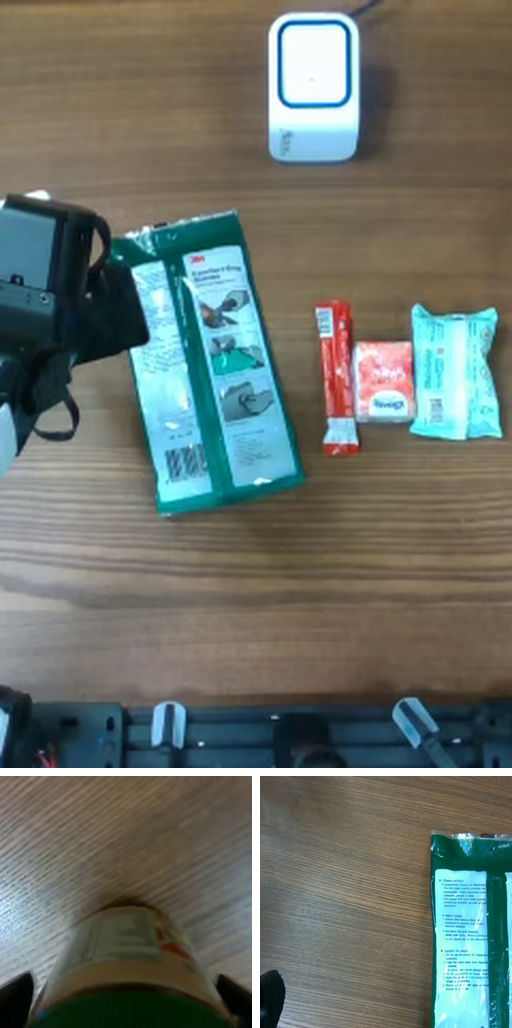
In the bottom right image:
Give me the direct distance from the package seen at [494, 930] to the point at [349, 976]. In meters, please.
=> 0.149
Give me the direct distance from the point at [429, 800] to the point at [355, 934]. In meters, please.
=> 0.166
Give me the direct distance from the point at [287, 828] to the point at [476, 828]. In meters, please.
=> 0.204
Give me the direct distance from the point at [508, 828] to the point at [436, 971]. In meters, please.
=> 0.174
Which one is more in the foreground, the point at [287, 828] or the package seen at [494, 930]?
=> package seen at [494, 930]
